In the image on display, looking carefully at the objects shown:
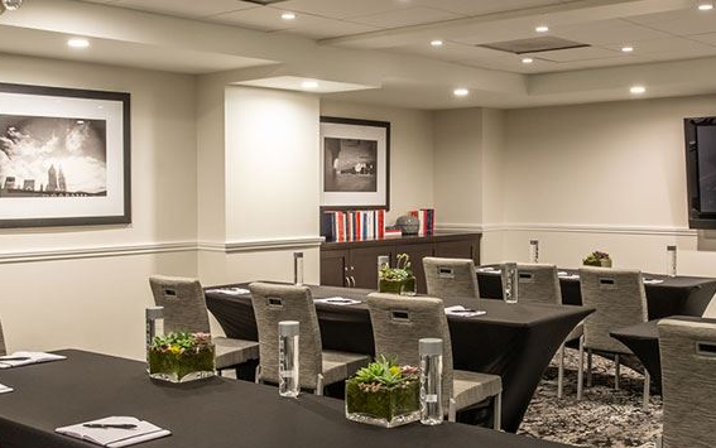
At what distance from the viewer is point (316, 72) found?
7064mm

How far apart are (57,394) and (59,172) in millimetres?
3756

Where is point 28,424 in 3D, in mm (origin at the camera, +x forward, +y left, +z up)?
(2668, 945, -575)

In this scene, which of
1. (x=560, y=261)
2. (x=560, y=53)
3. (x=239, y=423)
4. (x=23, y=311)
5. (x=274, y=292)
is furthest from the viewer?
(x=560, y=261)

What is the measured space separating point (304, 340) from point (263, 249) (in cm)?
291

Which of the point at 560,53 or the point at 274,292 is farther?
the point at 560,53

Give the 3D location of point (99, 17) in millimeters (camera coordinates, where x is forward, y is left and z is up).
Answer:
(5705, 1545, 1231)

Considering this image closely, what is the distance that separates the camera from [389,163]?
9.91 metres

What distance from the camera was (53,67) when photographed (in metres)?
6.51

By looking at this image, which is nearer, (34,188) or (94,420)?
(94,420)

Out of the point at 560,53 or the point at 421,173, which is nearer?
the point at 560,53

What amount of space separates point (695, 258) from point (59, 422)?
7.62 metres

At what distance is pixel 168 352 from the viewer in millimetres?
3205

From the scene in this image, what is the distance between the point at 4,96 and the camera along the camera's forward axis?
6.18 metres

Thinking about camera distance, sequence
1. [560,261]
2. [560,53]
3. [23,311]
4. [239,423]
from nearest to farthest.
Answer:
[239,423]
[23,311]
[560,53]
[560,261]

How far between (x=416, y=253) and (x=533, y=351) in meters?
4.50

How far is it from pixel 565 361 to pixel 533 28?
284 cm

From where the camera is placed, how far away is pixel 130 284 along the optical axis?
7038 mm

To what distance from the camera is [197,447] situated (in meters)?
2.42

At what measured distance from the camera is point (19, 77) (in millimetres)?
6298

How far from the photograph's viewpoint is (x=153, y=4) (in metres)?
5.75

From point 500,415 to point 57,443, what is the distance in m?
2.78

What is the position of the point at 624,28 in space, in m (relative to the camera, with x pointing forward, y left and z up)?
(6.56, -1.81, 1.33)
